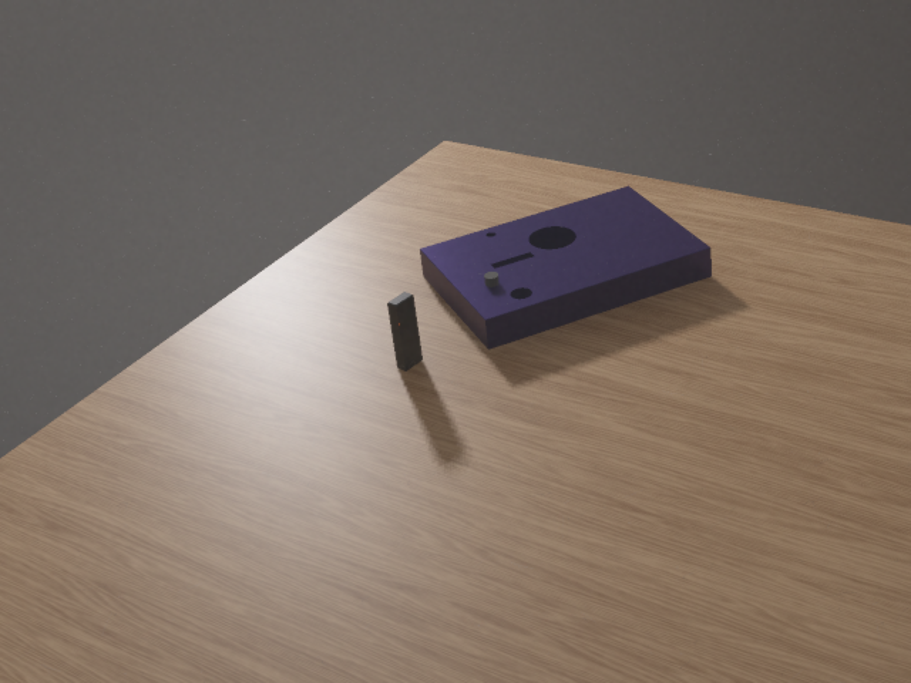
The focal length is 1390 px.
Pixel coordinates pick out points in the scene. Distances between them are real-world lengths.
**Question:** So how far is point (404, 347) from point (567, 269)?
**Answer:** ~0.157 meters.

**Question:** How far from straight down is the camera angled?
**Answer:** ~58 deg.

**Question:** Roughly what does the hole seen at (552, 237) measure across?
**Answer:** ~0.041 meters.

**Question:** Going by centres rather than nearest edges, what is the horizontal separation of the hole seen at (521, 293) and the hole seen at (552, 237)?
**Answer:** ~0.093 meters.

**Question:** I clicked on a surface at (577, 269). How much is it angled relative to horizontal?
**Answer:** ~0 deg.

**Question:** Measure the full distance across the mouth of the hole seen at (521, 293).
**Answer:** ~0.018 meters.

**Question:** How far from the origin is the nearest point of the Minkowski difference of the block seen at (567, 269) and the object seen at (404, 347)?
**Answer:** ~0.050 meters.

